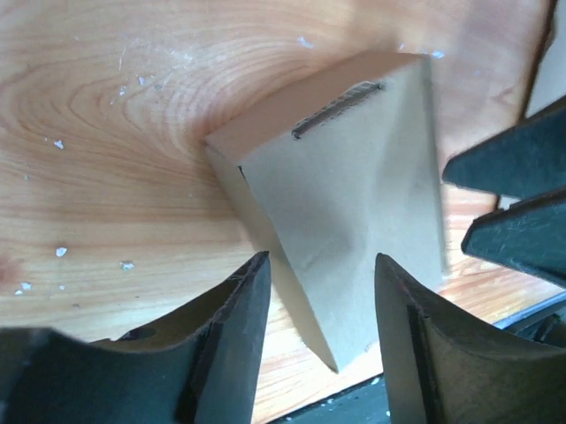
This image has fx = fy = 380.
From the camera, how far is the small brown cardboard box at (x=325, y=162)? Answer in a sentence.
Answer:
From the viewpoint of this photo, the small brown cardboard box is 0.131 m away.
